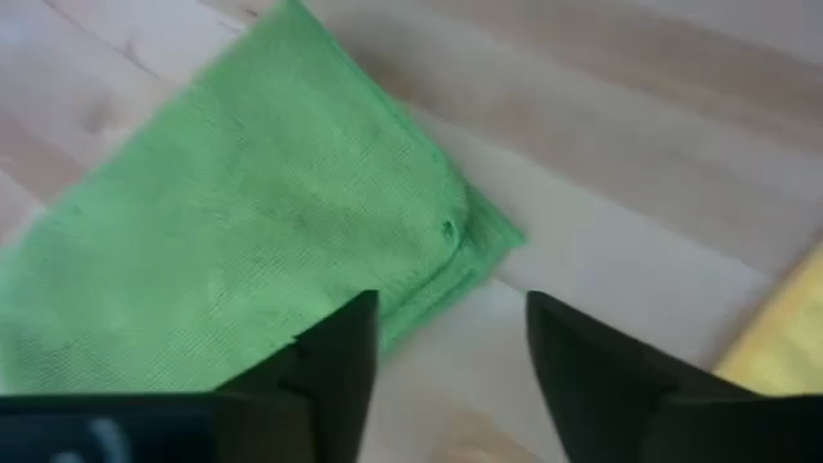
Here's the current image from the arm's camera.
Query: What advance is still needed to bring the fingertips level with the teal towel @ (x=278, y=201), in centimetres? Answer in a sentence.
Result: The fingertips would draw even with the teal towel @ (x=278, y=201) after a forward move of 8.3 centimetres.
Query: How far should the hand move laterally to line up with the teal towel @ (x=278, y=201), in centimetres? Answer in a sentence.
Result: The side offset from the fingertips to the teal towel @ (x=278, y=201) works out to 7.1 centimetres left.
